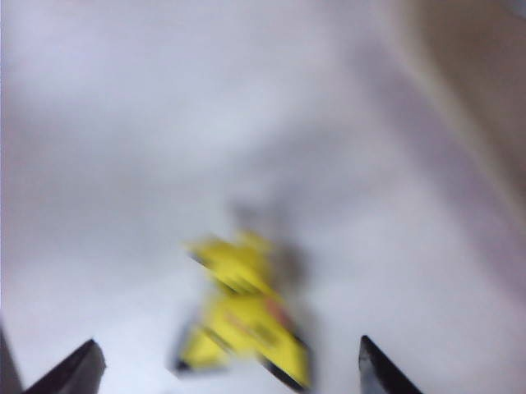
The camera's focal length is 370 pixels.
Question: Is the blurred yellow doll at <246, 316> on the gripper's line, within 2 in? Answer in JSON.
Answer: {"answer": true}

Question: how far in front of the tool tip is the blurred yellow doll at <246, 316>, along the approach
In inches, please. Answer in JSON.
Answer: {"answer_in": 1.6}

